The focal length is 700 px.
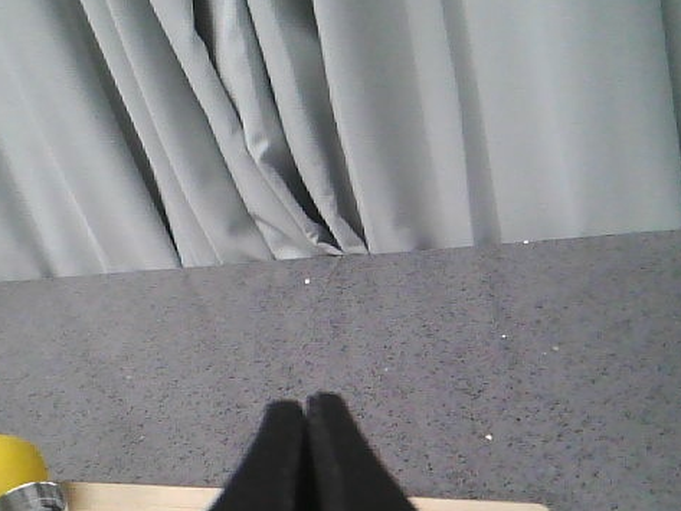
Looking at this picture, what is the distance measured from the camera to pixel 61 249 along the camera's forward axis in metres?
0.864

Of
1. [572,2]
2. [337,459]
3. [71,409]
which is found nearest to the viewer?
[337,459]

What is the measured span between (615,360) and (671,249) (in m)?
0.154

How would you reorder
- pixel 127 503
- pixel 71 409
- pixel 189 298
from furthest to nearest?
pixel 189 298, pixel 71 409, pixel 127 503

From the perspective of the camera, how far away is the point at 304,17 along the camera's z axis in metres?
0.634

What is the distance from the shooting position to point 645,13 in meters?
0.565

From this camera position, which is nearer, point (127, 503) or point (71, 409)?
point (127, 503)

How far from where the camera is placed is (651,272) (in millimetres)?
587

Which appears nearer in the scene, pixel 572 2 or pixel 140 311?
pixel 572 2

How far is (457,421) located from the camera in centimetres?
49.1

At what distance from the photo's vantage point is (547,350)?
0.534 meters

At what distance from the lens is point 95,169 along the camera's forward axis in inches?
30.36

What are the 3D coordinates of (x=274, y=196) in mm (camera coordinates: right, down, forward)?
(-68, -60, 718)

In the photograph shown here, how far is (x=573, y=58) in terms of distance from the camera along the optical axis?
0.586m

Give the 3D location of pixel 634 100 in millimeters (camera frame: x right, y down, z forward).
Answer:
(240, -127, 592)

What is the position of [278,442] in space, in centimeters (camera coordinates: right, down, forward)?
(-0.8, 2.6, 9.6)

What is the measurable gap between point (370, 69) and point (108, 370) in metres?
0.370

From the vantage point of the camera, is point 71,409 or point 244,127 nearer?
point 71,409

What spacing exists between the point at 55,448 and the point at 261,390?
17.6cm

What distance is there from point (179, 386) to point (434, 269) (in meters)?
0.259

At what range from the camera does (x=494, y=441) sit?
0.467 metres

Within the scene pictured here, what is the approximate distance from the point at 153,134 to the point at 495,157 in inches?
13.59

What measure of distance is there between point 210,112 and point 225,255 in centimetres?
17.6
